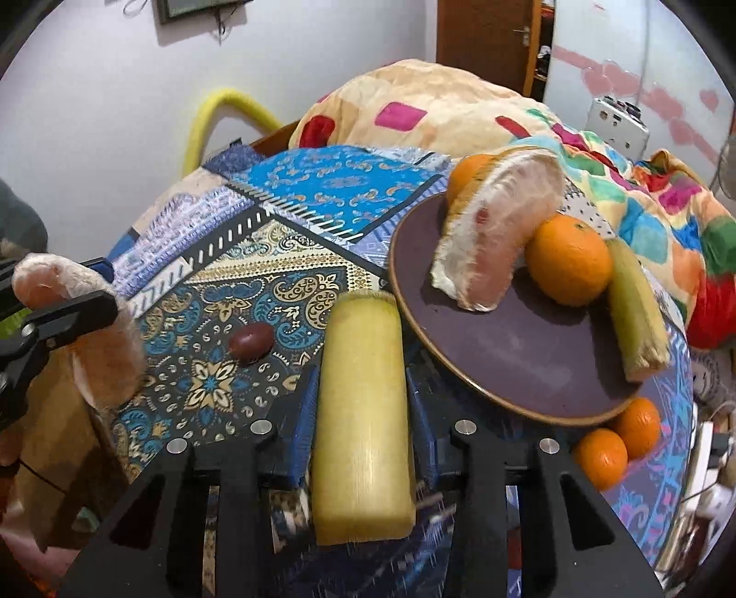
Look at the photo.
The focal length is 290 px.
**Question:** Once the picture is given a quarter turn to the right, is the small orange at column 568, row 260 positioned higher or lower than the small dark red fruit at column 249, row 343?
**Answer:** Lower.

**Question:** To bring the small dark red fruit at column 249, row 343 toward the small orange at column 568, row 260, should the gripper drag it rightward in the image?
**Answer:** Yes.

